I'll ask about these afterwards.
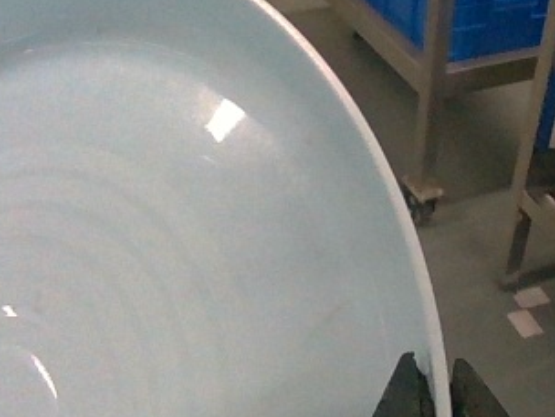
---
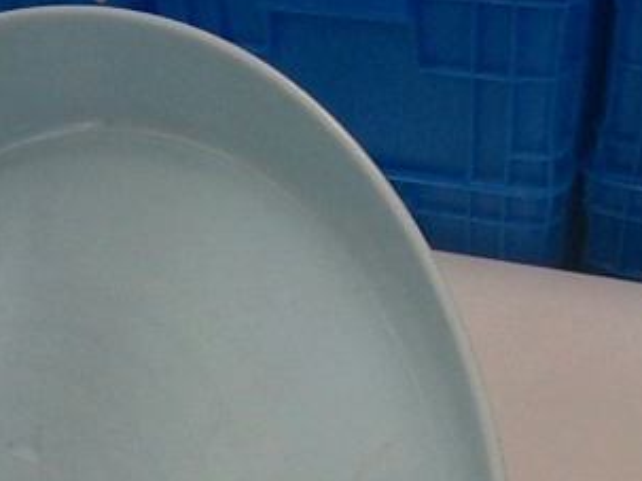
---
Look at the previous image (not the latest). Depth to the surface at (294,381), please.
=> Looks like 0.114 m.
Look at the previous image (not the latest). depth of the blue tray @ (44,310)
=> Roughly 0.141 m.
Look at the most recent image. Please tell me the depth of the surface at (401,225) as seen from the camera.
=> Its depth is about 0.097 m.
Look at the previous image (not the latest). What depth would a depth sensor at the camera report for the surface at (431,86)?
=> Roughly 1.459 m from the viewpoint.
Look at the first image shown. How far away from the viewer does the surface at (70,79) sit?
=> Close to 0.148 m.
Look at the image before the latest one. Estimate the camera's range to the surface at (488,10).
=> Close to 1.438 m.
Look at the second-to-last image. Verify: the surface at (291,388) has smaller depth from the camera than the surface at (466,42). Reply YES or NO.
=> YES
